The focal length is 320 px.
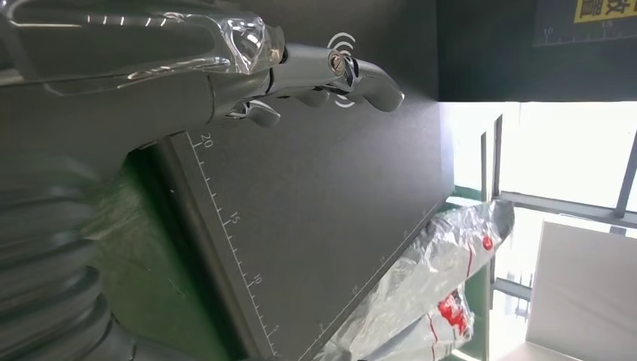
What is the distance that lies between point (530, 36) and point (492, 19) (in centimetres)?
3.3

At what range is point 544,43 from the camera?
25.4cm

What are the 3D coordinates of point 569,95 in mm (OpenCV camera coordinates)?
(197, -70, 253)

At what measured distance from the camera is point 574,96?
0.251 meters

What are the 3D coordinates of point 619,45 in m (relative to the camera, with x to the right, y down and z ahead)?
(0.214, -0.098, 0.229)

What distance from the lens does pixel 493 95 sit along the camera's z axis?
11.29 inches

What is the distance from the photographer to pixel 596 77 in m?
0.241

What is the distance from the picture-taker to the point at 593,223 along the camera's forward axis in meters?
1.964

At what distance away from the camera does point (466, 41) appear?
0.286 meters

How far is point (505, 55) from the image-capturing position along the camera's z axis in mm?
272

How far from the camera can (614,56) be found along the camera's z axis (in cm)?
23.2

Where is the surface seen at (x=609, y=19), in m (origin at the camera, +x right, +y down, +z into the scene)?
(0.206, -0.117, 0.228)

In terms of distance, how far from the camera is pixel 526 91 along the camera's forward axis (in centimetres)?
27.1
